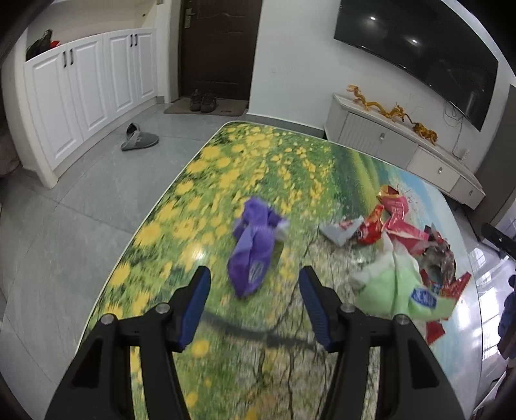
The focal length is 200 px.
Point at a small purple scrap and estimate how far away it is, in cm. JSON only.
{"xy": [260, 226], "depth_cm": 16.7}
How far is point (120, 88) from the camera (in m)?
1.142
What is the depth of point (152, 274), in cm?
16.9
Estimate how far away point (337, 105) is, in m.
1.023
